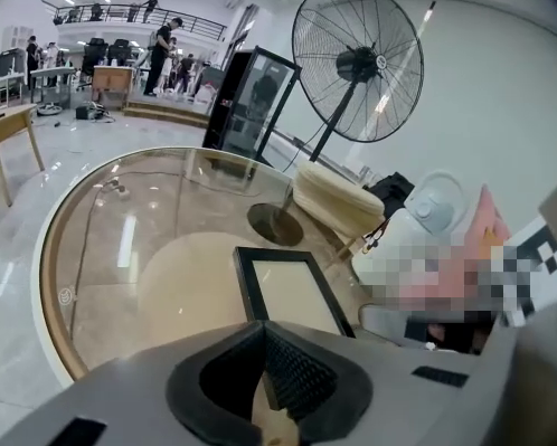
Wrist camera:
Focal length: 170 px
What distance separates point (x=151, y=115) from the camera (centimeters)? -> 213.7cm or so.
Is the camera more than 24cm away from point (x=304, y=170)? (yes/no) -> Yes.
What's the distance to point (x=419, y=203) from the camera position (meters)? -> Point (x=419, y=203) sits about 0.213m away.
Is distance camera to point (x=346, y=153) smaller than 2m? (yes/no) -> Yes.
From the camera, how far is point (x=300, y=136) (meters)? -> Maybe 1.965m.
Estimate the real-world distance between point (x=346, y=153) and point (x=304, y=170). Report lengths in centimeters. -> About 138.8cm, straight-line.
